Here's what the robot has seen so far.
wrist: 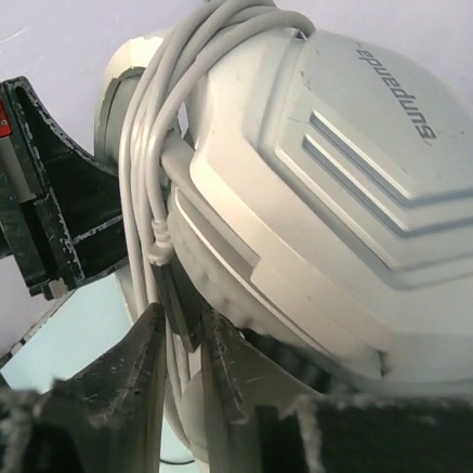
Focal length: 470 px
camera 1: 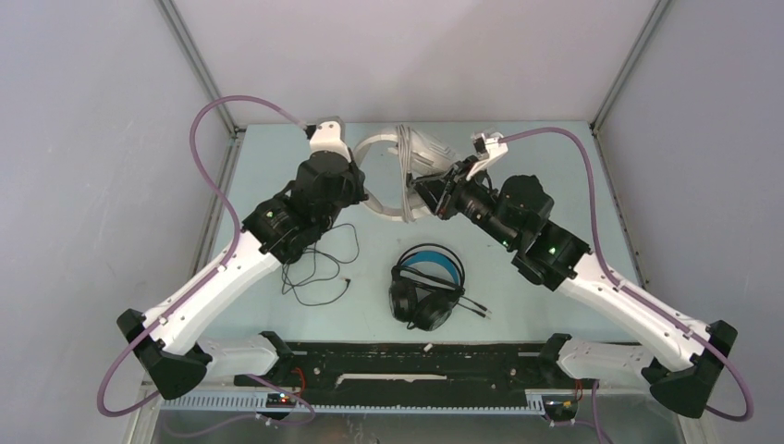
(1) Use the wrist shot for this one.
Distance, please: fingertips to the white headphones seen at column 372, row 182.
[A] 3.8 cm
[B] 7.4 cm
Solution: [B] 7.4 cm
